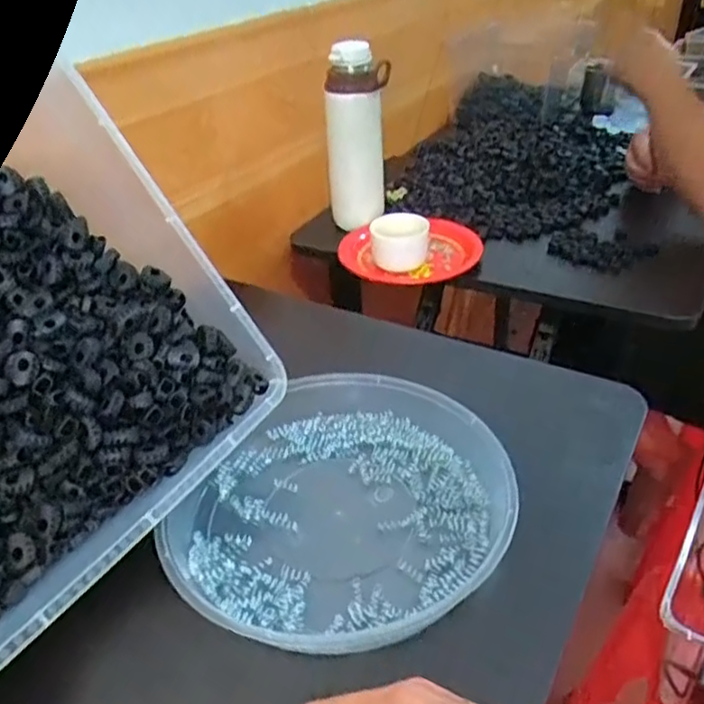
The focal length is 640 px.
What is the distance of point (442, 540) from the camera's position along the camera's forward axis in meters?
0.43

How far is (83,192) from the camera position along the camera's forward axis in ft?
1.54

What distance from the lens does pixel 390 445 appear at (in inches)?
19.92

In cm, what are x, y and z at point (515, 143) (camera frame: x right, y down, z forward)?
(24.4, -31.1, 96.1)

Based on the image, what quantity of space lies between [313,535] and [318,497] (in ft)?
0.12

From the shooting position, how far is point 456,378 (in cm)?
63.6

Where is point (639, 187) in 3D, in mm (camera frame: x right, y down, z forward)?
(414, -237, 930)

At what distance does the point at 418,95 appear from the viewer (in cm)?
117.3

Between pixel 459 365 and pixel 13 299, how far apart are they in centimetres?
38.9

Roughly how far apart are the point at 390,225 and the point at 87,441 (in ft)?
1.44

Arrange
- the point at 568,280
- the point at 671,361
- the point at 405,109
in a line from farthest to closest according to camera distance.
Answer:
the point at 405,109, the point at 671,361, the point at 568,280

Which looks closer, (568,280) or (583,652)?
(568,280)

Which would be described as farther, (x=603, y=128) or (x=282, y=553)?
(x=603, y=128)

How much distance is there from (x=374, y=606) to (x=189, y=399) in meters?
0.18

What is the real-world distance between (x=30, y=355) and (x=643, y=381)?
0.83 metres

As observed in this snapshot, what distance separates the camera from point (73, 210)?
48.4cm

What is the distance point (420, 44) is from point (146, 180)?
0.78 meters

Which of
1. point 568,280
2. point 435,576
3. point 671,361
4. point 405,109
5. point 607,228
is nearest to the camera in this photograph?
point 435,576

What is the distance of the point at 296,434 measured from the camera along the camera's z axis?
20.47 inches

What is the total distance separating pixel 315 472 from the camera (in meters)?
0.49

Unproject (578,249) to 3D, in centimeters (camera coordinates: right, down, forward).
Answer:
(26.7, -12.1, 75.9)

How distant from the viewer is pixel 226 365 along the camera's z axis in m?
0.47

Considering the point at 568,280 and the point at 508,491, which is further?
the point at 568,280
